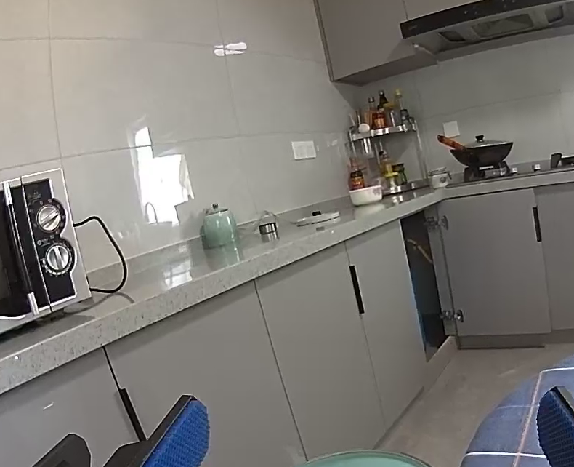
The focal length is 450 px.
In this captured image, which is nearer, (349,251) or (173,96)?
(349,251)

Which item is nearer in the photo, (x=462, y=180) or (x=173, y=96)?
(x=173, y=96)

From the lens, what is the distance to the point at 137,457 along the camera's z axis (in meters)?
0.09

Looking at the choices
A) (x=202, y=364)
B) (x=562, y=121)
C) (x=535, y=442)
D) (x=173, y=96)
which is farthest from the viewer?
(x=562, y=121)

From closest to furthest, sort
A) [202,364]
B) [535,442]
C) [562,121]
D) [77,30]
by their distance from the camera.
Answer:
1. [535,442]
2. [202,364]
3. [77,30]
4. [562,121]

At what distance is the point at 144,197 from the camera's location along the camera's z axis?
146.6cm

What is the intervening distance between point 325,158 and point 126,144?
1.16m

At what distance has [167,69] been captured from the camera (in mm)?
1577

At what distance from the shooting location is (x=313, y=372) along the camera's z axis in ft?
3.70

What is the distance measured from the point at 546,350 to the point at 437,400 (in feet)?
1.93

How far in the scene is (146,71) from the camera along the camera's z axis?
4.919 feet

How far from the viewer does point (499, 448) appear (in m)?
0.39

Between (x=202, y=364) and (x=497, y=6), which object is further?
(x=497, y=6)

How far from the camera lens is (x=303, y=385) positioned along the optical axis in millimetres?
1094

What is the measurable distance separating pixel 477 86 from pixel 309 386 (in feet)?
6.34

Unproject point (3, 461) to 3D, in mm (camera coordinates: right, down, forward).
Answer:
(-453, 322, 521)

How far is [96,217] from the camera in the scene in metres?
1.31

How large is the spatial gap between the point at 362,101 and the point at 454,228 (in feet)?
3.56

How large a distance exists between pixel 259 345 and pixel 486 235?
50.52 inches

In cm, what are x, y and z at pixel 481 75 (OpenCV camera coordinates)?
(103.5, -90.3, 221.8)

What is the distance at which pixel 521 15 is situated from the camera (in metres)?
1.76

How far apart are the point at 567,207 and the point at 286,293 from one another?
128.5 cm

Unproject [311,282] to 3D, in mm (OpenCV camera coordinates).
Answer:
(63, 127, 1169)
